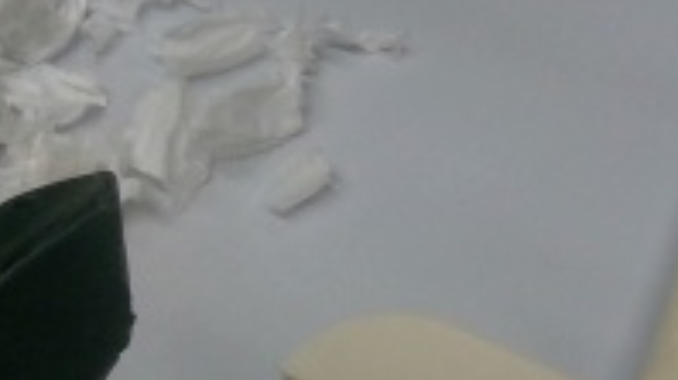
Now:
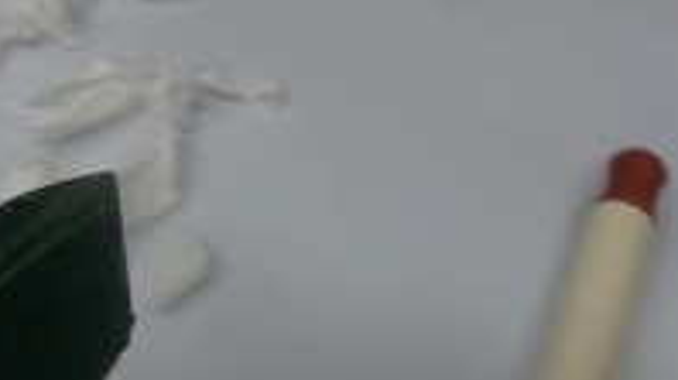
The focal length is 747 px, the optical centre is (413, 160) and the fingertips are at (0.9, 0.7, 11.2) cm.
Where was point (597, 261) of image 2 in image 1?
out of view
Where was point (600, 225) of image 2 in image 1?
out of view
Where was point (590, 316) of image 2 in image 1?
out of view
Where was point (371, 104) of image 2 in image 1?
[491, 55]
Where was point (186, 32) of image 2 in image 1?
out of view
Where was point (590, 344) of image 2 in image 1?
out of view
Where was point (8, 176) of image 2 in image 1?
[142, 101]
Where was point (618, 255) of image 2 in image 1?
out of view
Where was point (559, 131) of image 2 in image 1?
out of view
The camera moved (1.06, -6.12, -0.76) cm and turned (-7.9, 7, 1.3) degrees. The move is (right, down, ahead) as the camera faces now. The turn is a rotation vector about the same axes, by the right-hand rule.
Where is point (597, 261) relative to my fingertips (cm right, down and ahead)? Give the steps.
Same point in image 1: out of view, so can't triangulate
Estimated depth ~ 23.6 cm
Right of the camera = (x - centre x) * depth / focal length = (597 - 413) * 23.6 / 747 = 5.8 cm
Down from the camera = (y - centre y) * depth / focal length = (261 - 160) * 23.6 / 747 = 3.2 cm
From the fingertips = (right, down, depth) - fingertips = (5.8, 3.2, 23.6) - (0.9, 0.7, 11.2) = (4.9, 2.5, 12.4) cm
Between the fingers? no
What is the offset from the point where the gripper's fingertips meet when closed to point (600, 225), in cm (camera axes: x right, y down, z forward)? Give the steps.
Same point in image 1: out of view, so can't triangulate
Estimated depth ~ 24.3 cm
Right of the camera = (x - centre x) * depth / focal length = (600 - 413) * 24.3 / 747 = 6.1 cm
Down from the camera = (y - centre y) * depth / focal length = (225 - 160) * 24.3 / 747 = 2.1 cm
From the fingertips = (right, down, depth) - fingertips = (6.1, 2.1, 24.3) - (0.9, 0.7, 11.2) = (5.2, 1.4, 13.1) cm
Between the fingers? no
